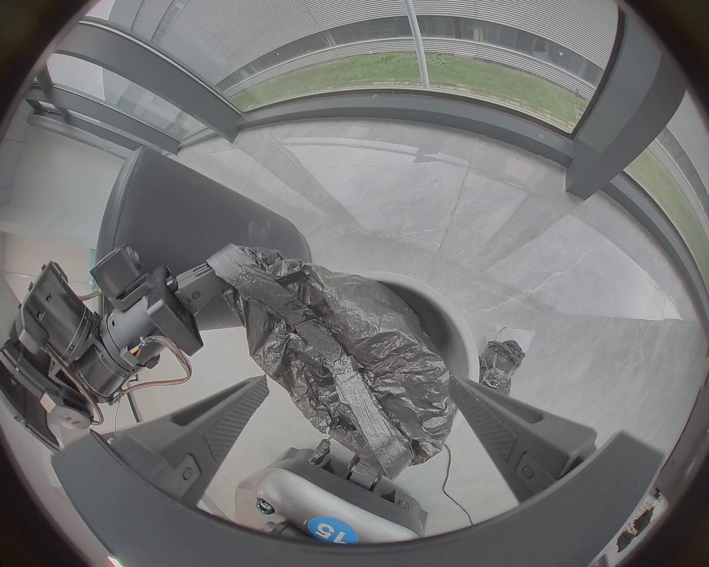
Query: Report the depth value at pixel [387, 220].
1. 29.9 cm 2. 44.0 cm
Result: 2
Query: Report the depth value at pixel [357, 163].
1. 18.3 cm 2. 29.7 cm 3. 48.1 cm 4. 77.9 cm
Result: 3
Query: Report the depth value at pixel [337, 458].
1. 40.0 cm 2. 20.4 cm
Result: 1
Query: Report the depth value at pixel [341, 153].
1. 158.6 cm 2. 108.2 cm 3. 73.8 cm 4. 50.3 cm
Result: 4
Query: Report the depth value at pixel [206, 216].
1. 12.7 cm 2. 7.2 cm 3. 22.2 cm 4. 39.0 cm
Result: 3
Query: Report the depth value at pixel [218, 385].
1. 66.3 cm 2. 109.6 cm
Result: 1
